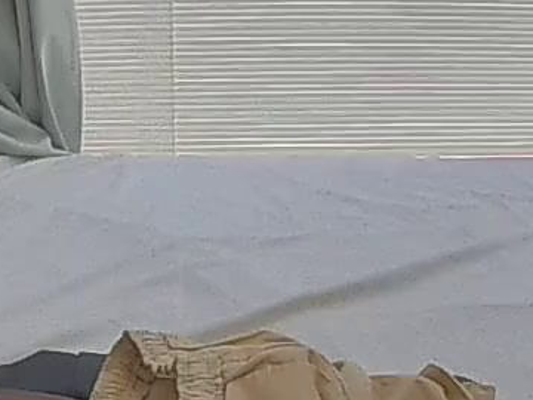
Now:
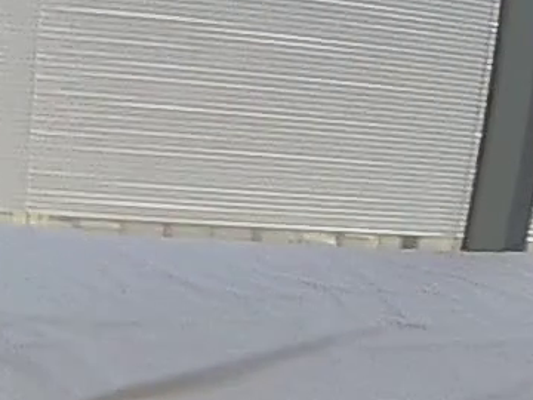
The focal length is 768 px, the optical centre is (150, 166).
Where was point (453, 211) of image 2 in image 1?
out of view
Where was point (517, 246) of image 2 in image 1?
out of view
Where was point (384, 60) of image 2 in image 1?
out of view
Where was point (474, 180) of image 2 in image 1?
out of view
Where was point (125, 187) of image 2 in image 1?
[278, 111]
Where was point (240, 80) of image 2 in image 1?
out of view
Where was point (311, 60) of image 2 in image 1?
out of view
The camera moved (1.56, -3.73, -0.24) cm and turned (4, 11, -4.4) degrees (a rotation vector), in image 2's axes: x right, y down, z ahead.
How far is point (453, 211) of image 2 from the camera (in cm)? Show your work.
Match in image 1: out of view, so can't triangulate
Estimated depth ≈ 179.5 cm
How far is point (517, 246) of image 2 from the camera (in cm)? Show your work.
Match in image 1: out of view, so can't triangulate
Estimated depth ≈ 167.9 cm
